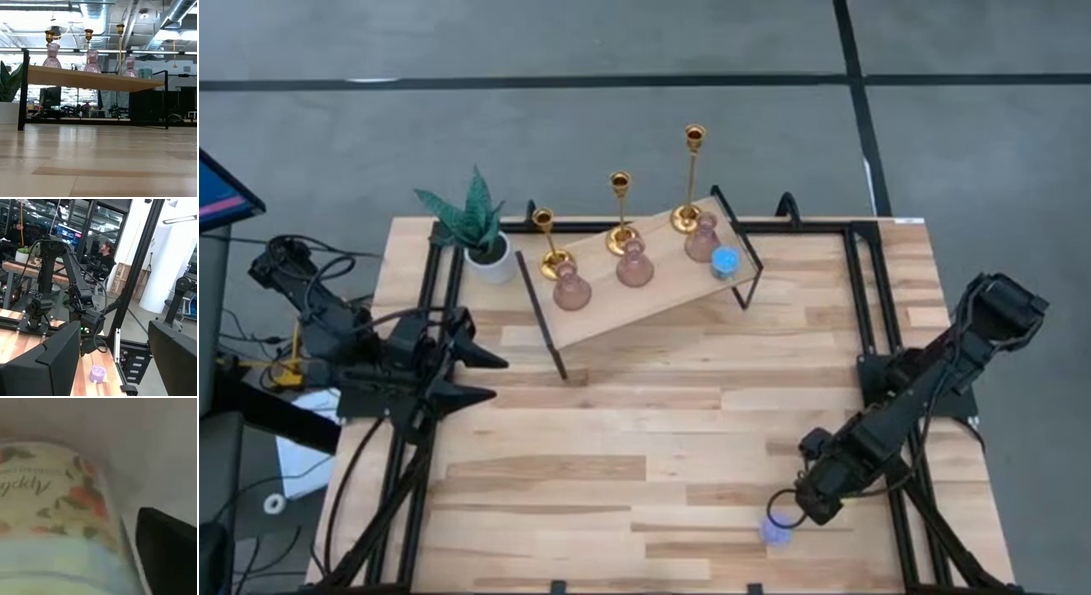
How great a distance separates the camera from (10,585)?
7.9 cm

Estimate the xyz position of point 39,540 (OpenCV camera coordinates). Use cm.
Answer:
(-1.2, 0.9, 8.2)

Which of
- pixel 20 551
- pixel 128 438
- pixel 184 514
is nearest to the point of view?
pixel 20 551

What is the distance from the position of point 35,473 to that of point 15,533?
1.9cm

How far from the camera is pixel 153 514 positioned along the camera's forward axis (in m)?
0.108

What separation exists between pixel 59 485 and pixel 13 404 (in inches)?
0.93

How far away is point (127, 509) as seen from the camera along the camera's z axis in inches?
5.07

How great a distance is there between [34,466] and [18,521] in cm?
1.8

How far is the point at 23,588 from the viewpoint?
0.262 feet

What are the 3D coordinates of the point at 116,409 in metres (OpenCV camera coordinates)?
(0.004, -0.022, 0.103)

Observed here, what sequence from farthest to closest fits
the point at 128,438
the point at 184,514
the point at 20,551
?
the point at 184,514 > the point at 128,438 > the point at 20,551

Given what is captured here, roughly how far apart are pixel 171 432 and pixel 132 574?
1.62 inches

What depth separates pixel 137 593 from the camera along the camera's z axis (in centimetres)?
8.9

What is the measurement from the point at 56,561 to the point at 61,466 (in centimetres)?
2.8

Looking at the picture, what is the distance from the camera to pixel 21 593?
0.081m

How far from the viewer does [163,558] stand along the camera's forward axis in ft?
0.330

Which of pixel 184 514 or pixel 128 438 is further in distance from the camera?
pixel 184 514

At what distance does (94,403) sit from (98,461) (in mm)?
18

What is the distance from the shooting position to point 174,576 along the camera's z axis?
9.7cm

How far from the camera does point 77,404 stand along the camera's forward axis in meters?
0.100

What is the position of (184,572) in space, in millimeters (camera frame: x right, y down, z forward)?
(17, 16, 93)
